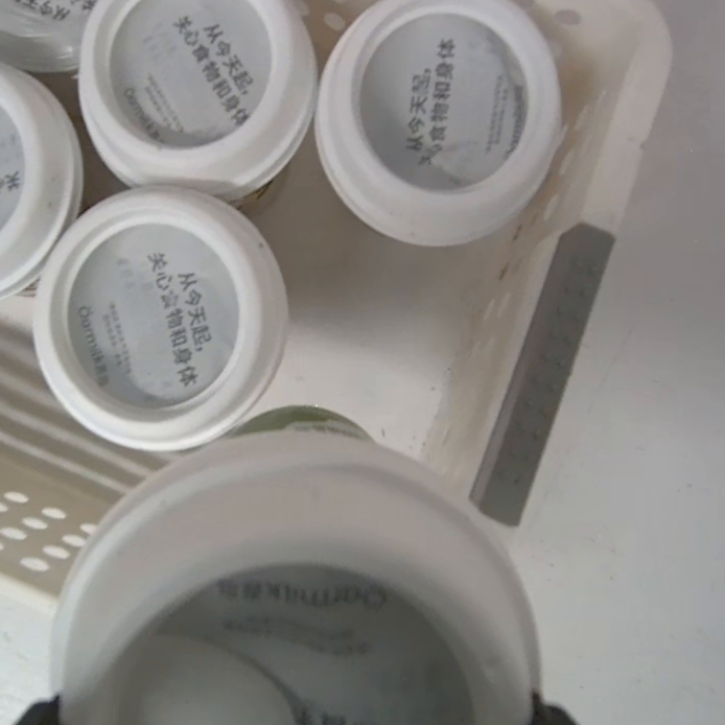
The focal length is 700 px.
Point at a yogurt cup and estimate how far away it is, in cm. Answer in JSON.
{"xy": [439, 91], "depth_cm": 21.2}
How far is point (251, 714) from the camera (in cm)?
8.6
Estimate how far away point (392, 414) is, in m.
0.27
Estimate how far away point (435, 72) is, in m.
0.21
